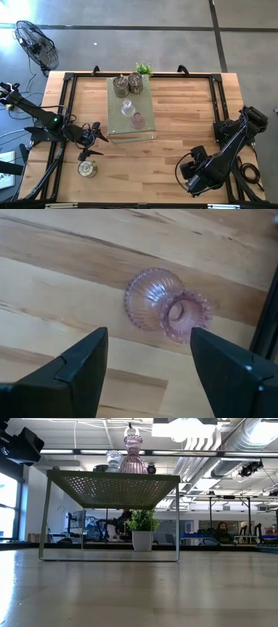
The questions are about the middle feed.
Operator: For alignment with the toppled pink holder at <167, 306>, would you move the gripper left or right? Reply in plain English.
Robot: Should be right.
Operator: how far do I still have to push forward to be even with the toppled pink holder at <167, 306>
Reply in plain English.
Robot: 2.3 inches ahead.
